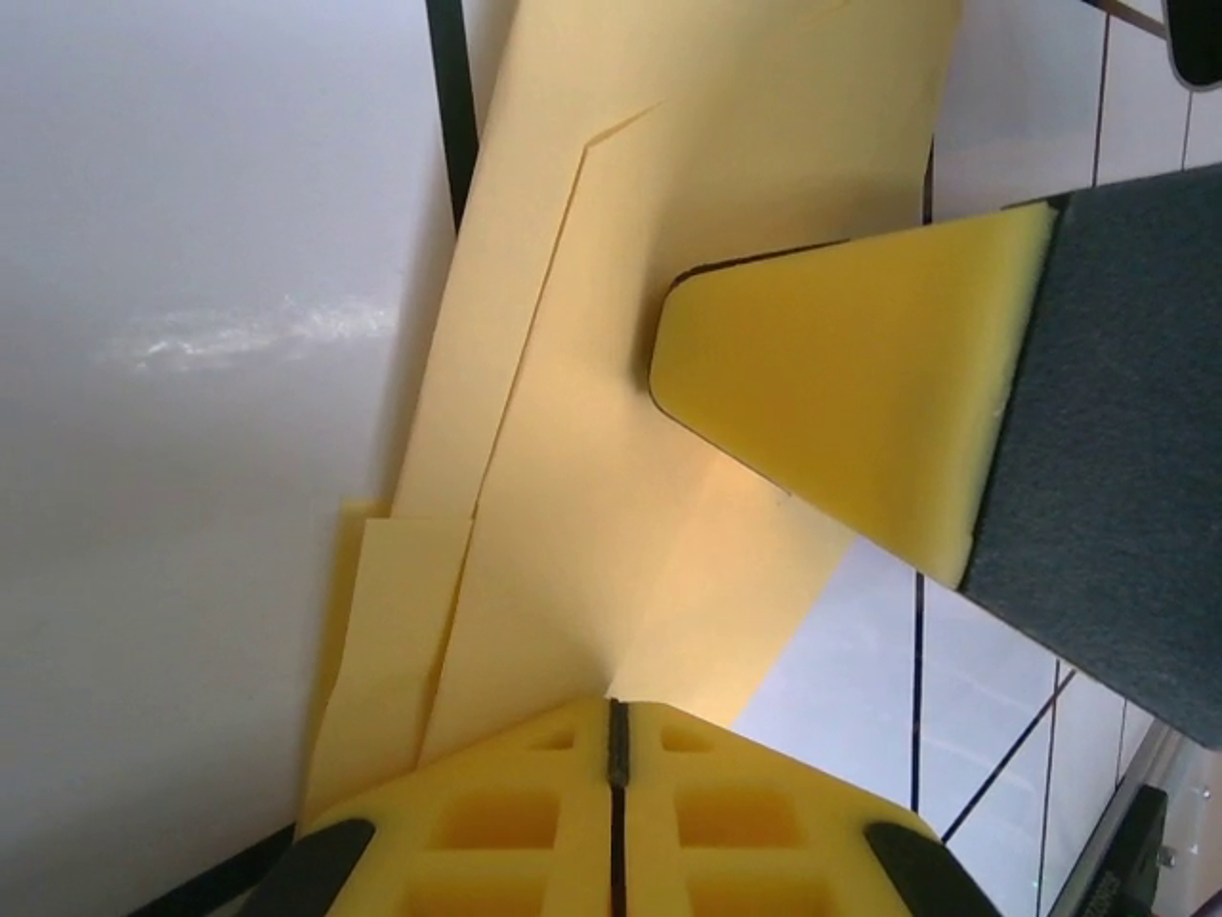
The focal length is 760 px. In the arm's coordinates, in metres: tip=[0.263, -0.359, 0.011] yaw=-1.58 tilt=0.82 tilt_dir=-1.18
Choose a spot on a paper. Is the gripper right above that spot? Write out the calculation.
Paper: at (631, 383)
Where the gripper would land: (594, 725)
Error right in the picture ≈ 0.006 m
Error up in the picture ≈ 0.043 m
Picture right, in the arm's axes = (cos(yaw), sin(yaw)) = (cos(-1.58), sin(-1.58)) = (-0.009, -1.000)
Picture up, in the arm's axes = (-sin(yaw), cos(yaw)) = (1.000, -0.009)
Move = error right * picture right + error up * picture up = 0.006 * (-0.009, -1.000) + 0.043 * (1.000, -0.009) = (0.043, -0.006) m
Goal = tip + move = (0.263, -0.359) + (0.043, -0.006) = (0.306, -0.365) m
Length of the move = sqrt(0.043^2 + (-0.006)^2) = 0.043 m
Lined up (within 0.02 m)? 0.043 >= 0.02, so no
